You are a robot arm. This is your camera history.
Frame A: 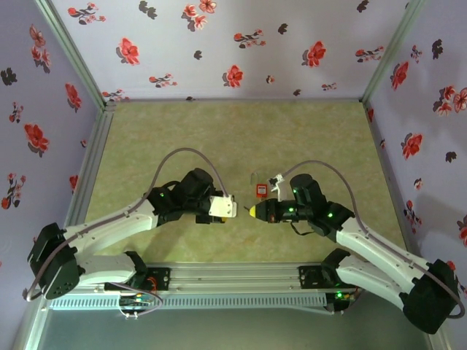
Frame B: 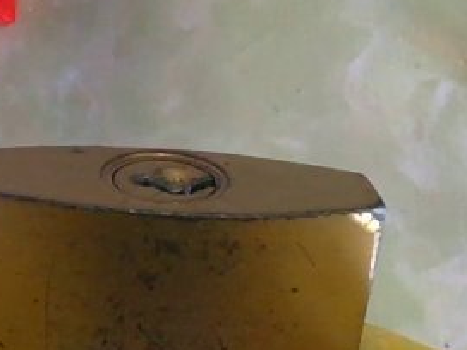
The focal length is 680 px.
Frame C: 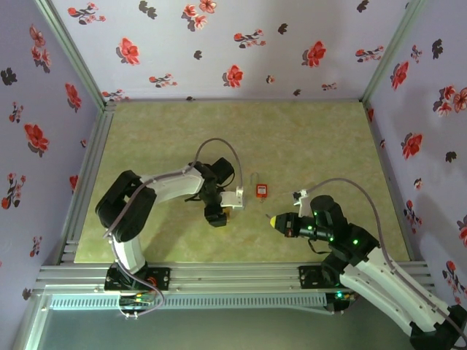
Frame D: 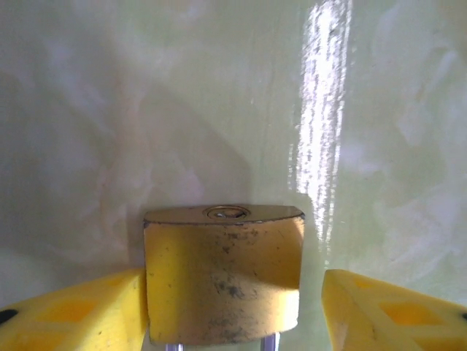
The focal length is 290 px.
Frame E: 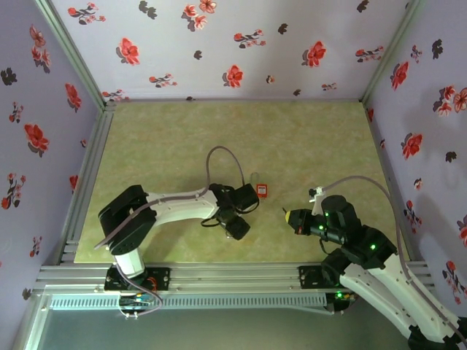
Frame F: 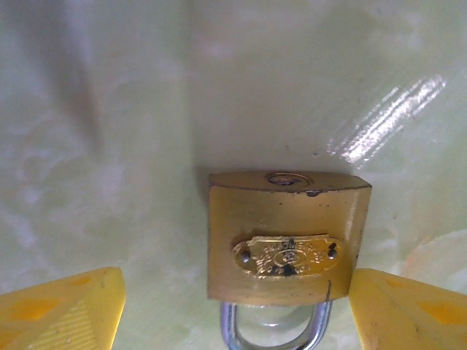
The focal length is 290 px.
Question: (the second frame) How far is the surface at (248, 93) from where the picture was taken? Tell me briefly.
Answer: It's 228mm away.

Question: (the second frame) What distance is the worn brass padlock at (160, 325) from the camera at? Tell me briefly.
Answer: I'd say 70mm.

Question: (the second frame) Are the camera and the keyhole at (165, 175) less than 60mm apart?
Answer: no

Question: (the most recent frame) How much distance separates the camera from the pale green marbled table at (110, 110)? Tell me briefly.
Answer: The depth is 88mm.

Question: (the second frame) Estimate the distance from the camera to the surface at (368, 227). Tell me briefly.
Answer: The depth is 73mm.

